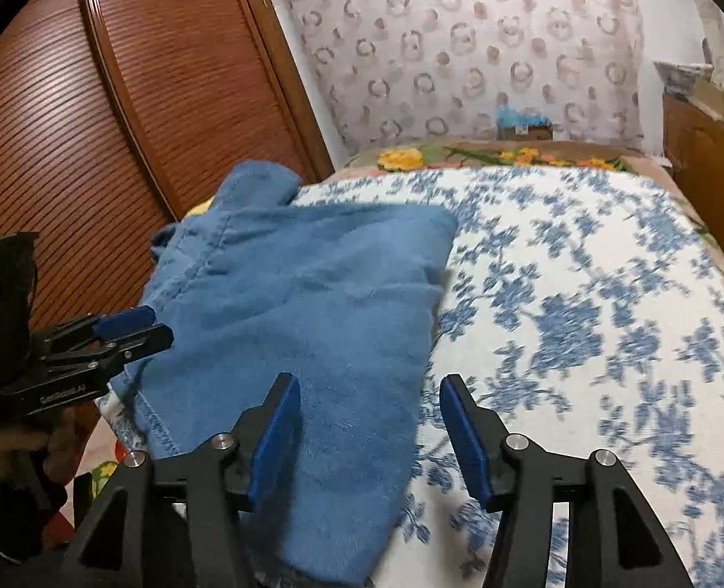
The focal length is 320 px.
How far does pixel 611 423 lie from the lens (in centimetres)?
12.0

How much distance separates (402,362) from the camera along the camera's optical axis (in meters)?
0.156

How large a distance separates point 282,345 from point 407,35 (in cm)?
207.1

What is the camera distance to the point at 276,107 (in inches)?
44.29

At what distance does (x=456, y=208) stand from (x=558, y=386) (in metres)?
0.223

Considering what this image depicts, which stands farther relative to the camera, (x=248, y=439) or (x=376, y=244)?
(x=376, y=244)

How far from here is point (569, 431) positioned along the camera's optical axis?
0.419 ft

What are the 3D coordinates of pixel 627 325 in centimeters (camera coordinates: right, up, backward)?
(17.8, -2.0, -15.6)

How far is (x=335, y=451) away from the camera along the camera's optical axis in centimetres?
12.6

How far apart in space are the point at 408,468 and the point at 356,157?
1497 millimetres

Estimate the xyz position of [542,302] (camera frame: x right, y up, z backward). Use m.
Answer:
(0.126, -0.005, -0.196)

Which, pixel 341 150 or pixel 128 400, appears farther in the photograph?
pixel 341 150

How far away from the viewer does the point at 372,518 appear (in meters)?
0.108

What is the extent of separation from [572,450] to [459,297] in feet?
0.437

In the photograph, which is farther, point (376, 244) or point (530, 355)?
point (376, 244)

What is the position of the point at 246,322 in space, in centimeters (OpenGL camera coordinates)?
(-7.7, -1.9, -20.1)

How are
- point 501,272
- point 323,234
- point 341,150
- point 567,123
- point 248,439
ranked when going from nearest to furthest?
point 248,439 → point 501,272 → point 323,234 → point 567,123 → point 341,150

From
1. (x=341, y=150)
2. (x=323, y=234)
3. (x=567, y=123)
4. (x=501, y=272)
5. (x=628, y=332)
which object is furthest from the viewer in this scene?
(x=341, y=150)

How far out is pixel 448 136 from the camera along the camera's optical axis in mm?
1820

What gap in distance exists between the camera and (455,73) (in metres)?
1.513

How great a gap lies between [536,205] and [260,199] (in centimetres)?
37.0

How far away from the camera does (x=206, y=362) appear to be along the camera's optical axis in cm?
18.1

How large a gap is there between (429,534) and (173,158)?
105.3cm
